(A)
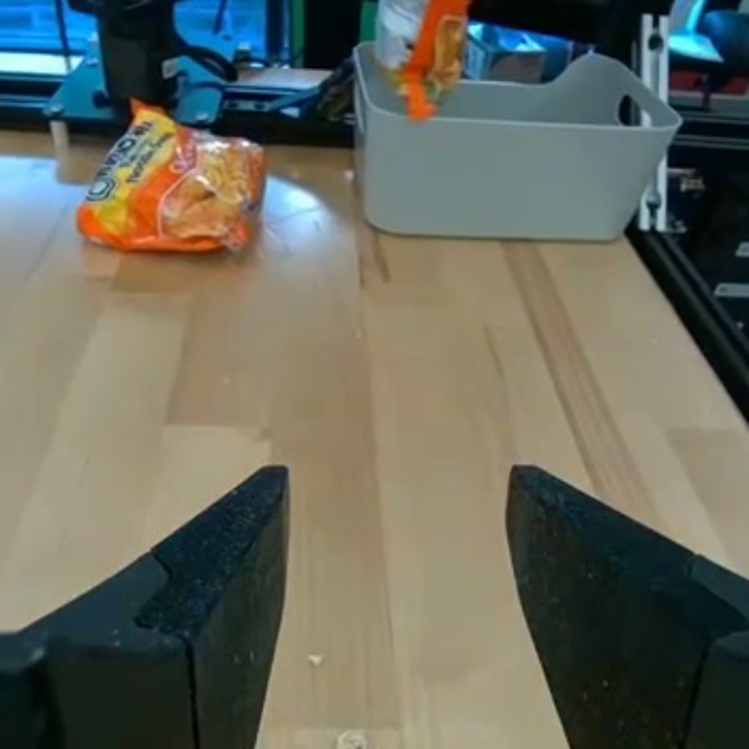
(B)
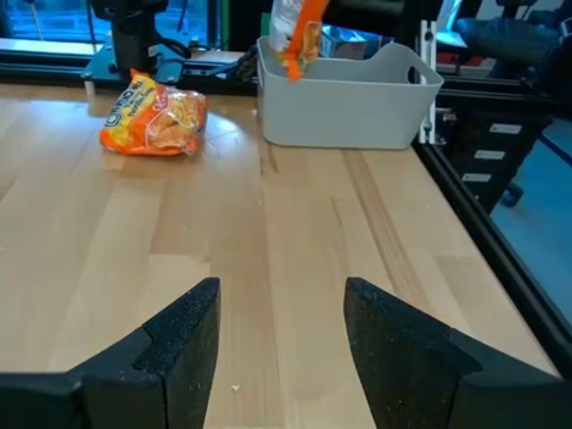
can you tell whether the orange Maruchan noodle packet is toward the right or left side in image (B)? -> left
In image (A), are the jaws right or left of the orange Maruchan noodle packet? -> right
